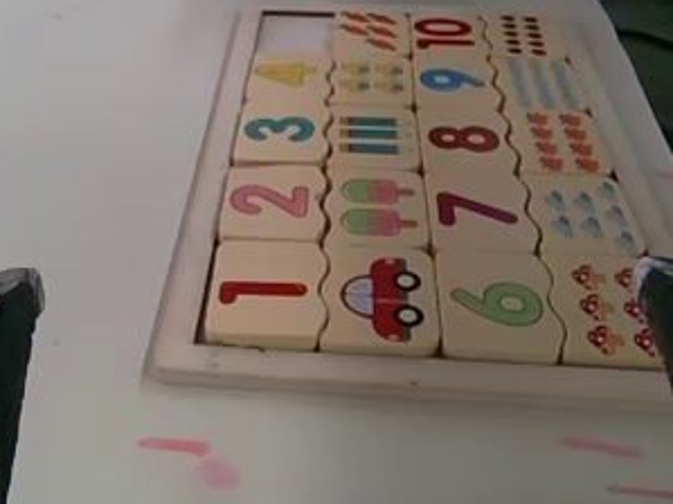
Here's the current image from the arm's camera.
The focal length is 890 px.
1. Before I pick it up, is the tile located at [266, 304] wider than 0.4 in?
Yes
